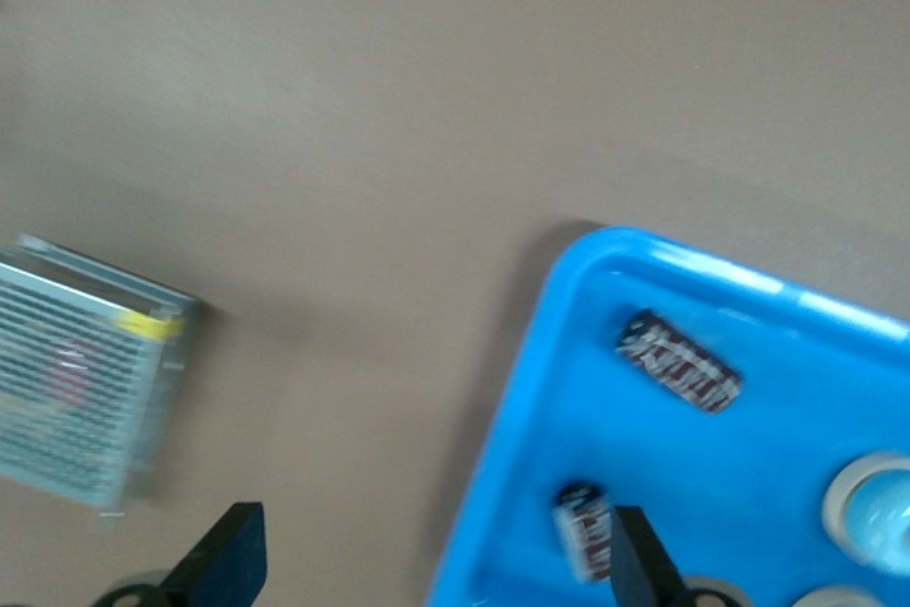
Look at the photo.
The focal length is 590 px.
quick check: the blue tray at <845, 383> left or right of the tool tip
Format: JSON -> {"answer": "right"}
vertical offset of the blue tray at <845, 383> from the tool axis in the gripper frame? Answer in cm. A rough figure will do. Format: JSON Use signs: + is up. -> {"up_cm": 1}
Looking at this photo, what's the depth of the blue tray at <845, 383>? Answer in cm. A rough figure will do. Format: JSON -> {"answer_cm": 32}
